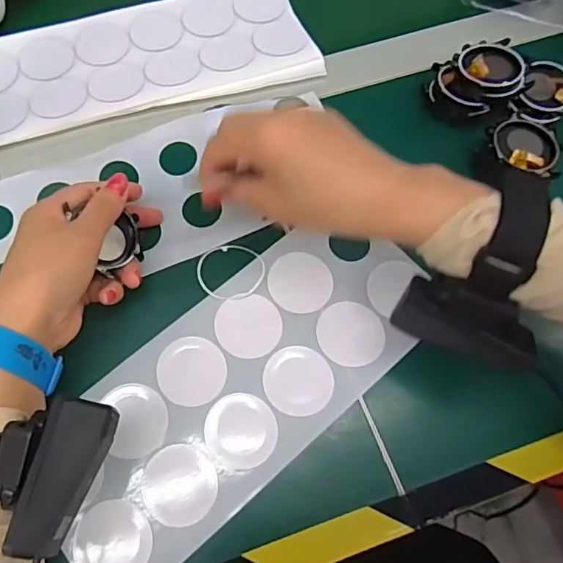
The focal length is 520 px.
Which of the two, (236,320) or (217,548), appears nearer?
(217,548)

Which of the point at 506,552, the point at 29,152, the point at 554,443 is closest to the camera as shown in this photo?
the point at 554,443

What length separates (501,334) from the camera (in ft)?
0.898

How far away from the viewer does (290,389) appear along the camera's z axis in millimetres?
322

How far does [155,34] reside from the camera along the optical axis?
0.419 meters

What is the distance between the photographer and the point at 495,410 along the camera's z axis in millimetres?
326

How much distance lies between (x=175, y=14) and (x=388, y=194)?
0.288m

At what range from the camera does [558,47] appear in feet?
1.511

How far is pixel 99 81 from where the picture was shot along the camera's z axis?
1.295 feet

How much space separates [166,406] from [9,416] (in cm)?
9.3

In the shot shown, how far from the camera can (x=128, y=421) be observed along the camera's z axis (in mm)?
301

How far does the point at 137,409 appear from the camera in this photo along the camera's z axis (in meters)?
0.304

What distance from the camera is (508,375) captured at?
13.03 inches

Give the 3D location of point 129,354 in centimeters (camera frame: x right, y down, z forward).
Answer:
(-9.7, 4.6, 31.9)

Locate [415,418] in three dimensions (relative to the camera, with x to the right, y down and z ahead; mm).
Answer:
(79, 82, 323)

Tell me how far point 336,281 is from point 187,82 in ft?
0.651

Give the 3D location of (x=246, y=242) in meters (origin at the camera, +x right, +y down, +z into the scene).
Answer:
(-0.025, -0.027, 0.358)

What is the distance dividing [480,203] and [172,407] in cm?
20.3

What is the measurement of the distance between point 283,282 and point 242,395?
0.079 meters

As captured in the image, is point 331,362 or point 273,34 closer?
point 331,362

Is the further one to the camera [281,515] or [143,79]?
[143,79]

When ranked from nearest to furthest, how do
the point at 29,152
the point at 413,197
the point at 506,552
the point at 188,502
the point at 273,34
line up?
the point at 413,197 < the point at 188,502 < the point at 29,152 < the point at 273,34 < the point at 506,552

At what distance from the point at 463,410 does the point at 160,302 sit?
0.654 ft
